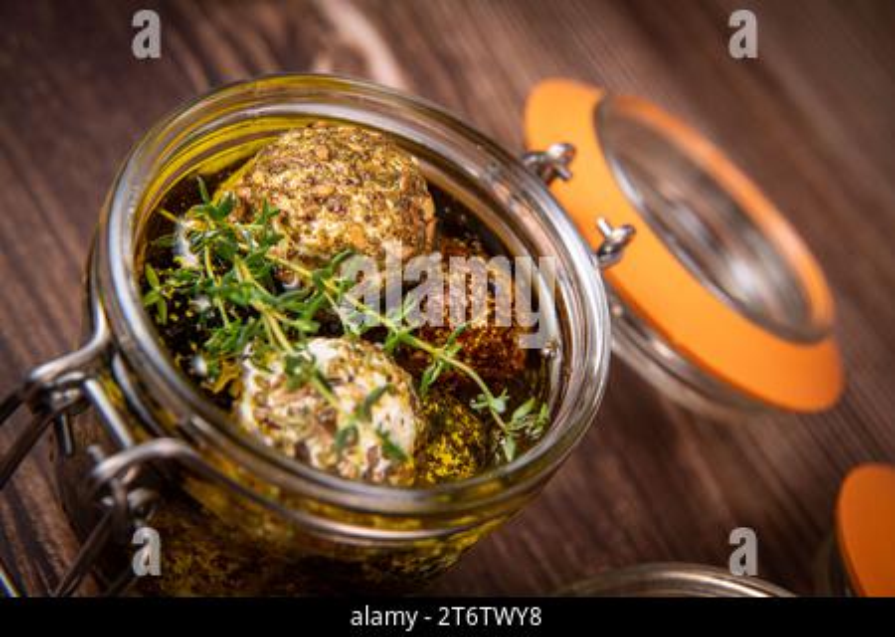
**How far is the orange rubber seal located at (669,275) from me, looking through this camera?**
0.328 m.

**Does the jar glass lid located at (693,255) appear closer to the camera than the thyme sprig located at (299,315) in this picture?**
Nope.

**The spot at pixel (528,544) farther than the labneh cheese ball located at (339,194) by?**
0.060 m.

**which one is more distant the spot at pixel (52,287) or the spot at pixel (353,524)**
The spot at pixel (52,287).

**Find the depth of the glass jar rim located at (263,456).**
0.228 m.

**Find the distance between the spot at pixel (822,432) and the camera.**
0.370 m.

